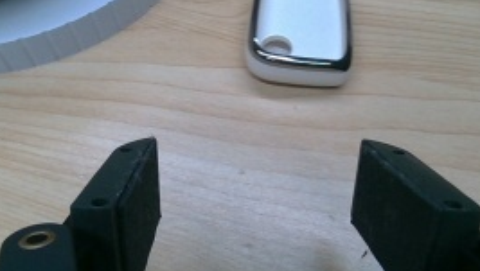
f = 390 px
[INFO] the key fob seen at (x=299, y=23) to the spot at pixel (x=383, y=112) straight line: 1.9 inches
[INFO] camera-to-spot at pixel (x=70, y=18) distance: 6.5 inches
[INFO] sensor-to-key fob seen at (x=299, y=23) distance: 6.2 inches
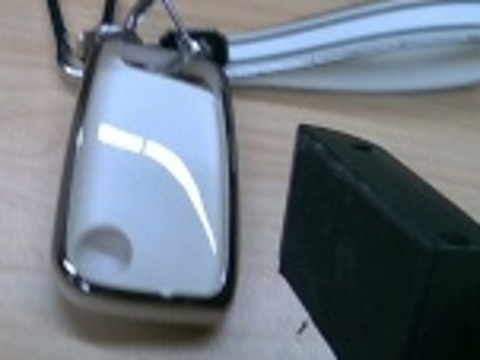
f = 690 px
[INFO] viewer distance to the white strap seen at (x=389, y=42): 7.2 inches
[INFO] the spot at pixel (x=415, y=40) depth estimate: 7.2 inches
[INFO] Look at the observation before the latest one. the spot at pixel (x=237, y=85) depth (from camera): 6.3 inches
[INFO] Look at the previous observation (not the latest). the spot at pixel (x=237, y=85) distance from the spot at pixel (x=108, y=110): 2.1 inches
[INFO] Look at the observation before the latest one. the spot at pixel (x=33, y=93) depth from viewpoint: 6.3 inches
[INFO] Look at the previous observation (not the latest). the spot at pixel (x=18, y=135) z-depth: 5.9 inches
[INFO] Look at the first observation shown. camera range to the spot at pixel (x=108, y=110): 6.1 inches
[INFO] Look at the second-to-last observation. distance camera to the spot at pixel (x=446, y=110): 6.0 inches
